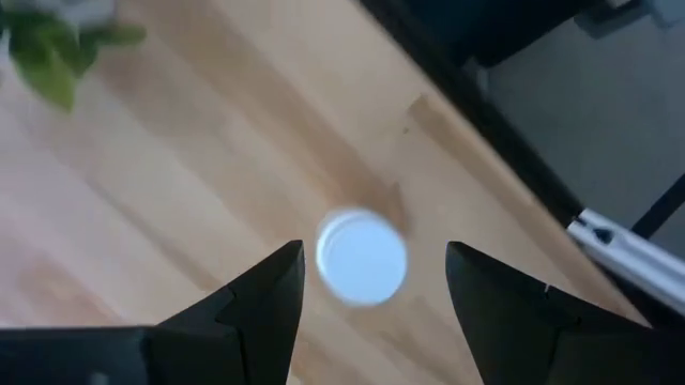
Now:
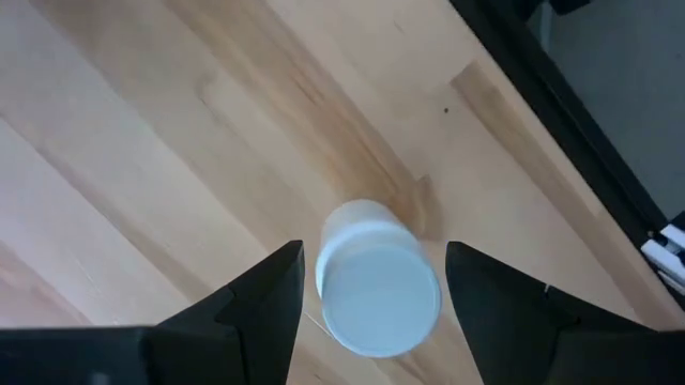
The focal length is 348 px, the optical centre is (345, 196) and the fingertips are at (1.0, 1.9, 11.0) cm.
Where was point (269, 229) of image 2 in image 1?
[273, 233]
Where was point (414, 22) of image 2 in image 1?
[375, 67]
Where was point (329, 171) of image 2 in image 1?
[318, 183]
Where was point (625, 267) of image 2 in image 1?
[558, 247]
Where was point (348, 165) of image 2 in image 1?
[333, 177]
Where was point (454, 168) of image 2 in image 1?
[417, 175]
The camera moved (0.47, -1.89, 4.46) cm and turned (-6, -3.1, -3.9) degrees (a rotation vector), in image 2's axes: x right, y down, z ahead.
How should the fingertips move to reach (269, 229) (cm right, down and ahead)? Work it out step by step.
Same point in image 1: (273, 233)
Lens distortion: small
With the camera's turn undone = (273, 233) rotated by (6, 3.1, 3.9) degrees = (292, 192)
Parallax in y = 192 - 229 = -37 px
Pixels from centre = 192 - 196 = -4 px
Depth = (focal length * move down - pixels from centre * move ahead) / parallax = (348 * (-1.89) - (-4) * 4.46) / (-37) = (-657.72 - (-17.84)) / (-37) = -639.88 / (-37) = 17.3 cm
Right of the camera = (x - centre x) * depth / focal length = (269 - 345) * 17.3 / 348 = -3.8 cm
Down from the camera = (y - centre y) * depth / focal length = (229 - 196) * 17.3 / 348 = 1.6 cm
Offset = (right, down, depth) - fingertips = (-3.8, 1.6, 17.3) - (1.0, 1.9, 11.0) = (-4.8, -0.3, 6.3) cm
Is that point where the fingertips would close? no
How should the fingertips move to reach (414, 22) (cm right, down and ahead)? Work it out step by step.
Same point in image 1: (375, 67)
Lens distortion: small
With the camera's turn undone = (375, 67) rotated by (6, 3.1, 3.9) degrees = (406, 26)
Parallax in x = 406 - 414 = -8 px, too small to triangulate
Depth by eye: about 16.7 cm
Right of the camera = (x - centre x) * depth / focal length = (414 - 345) * 16.7 / 348 = 3.3 cm
Down from the camera = (y - centre y) * depth / focal length = (22 - 196) * 16.7 / 348 = -8.3 cm
Offset = (right, down, depth) - fingertips = (3.3, -8.3, 16.7) - (1.0, 1.9, 11.0) = (2.3, -10.2, 5.7) cm
Is that point where the fingertips would close? no
